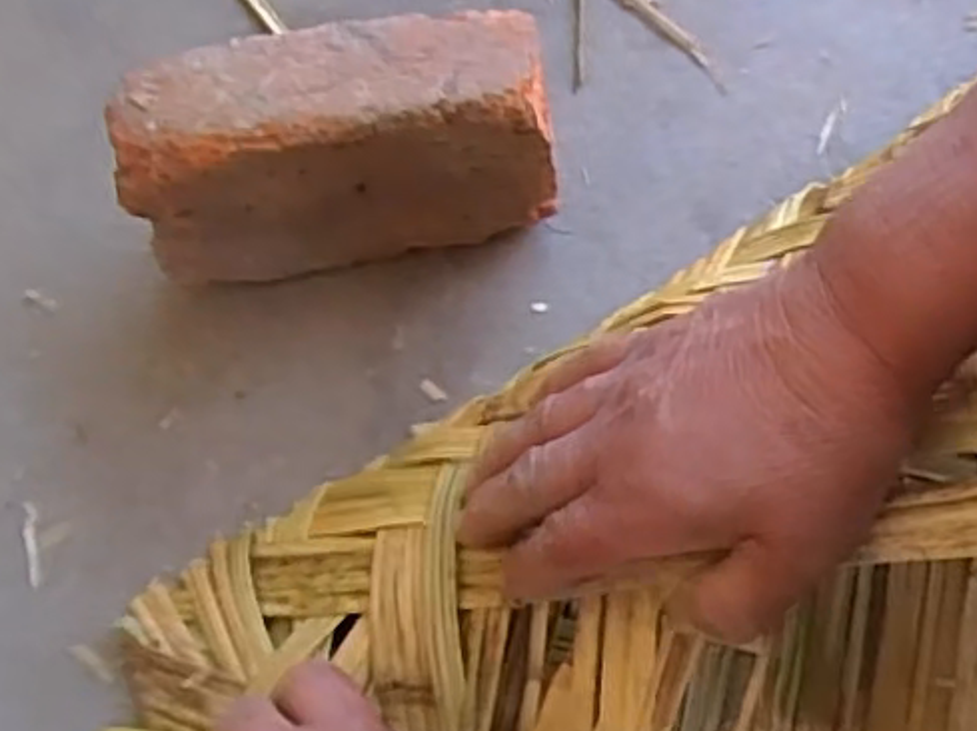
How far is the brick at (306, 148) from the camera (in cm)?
44.5
